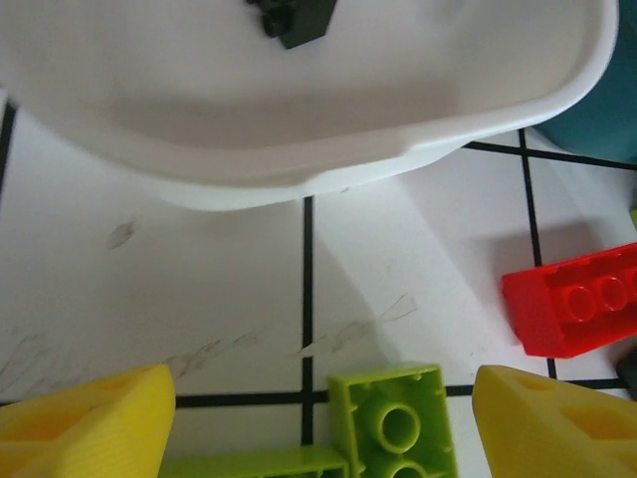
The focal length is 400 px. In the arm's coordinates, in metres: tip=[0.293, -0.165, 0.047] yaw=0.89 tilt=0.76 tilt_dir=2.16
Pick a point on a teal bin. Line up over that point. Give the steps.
Teal bin: pixel (598, 128)
Where the gripper would land: (289, 373)
Offset right in the image ≈ 0.116 m
Offset up in the image ≈ 0.092 m
Image right, in the arm's axes = (cos(yaw), sin(yaw)) = (cos(0.89), sin(0.89)) = (0.629, 0.777)
Image up, in the arm's axes = (-sin(yaw), cos(yaw)) = (-0.777, 0.629)
Move = offset right × image right + offset up × image up = 0.116 × (0.629, 0.777) + 0.092 × (-0.777, 0.629) = (0.001, 0.148) m
New position = tip + move = (0.293, -0.165) + (0.001, 0.148) = (0.294, -0.017) m
Distance to move = √(0.001² + 0.148²) = 0.148 m
Lined up to begin with (within 0.02 m)? 0.148 ≥ 0.02, so no
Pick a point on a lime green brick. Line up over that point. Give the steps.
Lime green brick: pixel (390, 418)
Where the gripper would land: (289, 373)
Offset right in the image ≈ 0.029 m
Offset up in the image ≈ -0.013 m
Image right, in the arm's axes = (cos(yaw), sin(yaw)) = (cos(0.89), sin(0.89)) = (0.629, 0.777)
Image up, in the arm's axes = (-sin(yaw), cos(yaw)) = (-0.777, 0.629)
Move = offset right × image right + offset up × image up = 0.029 × (0.629, 0.777) + (-0.013) × (-0.777, 0.629) = (0.028, 0.014) m
New position = tip + move = (0.293, -0.165) + (0.028, 0.014) = (0.321, -0.151) m
Distance to move = √(0.028² + 0.014²) = 0.031 m
Lined up to begin with (within 0.02 m)? 0.031 ≥ 0.02, so no
